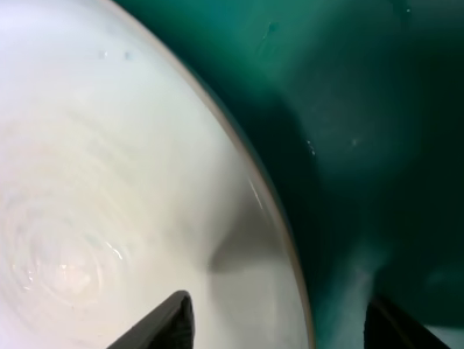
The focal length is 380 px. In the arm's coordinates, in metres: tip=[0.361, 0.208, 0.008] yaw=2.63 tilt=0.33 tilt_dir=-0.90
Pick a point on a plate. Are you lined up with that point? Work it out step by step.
Plate: at (83, 176)
Going straight down, the gripper lands at: (286, 294)
Offset right in the image ≈ -0.065 m
Offset up in the image ≈ 0.026 m
Image right, in the arm's axes = (cos(yaw), sin(yaw)) = (cos(2.63), sin(2.63)) = (-0.872, 0.490)
Image up, in the arm's axes = (-sin(yaw), cos(yaw)) = (-0.490, -0.872)
Move = offset right · image right + offset up · image up = -0.065 · (-0.872, 0.490) + 0.026 · (-0.490, -0.872) = (0.044, -0.055) m
Target = tip + move = (0.361, 0.208) + (0.044, -0.055) = (0.405, 0.153) m
Length of the move = √(0.044² + (-0.055)²) = 0.070 m
Lined up (within 0.02 m)? 0.070 ≥ 0.02, so no
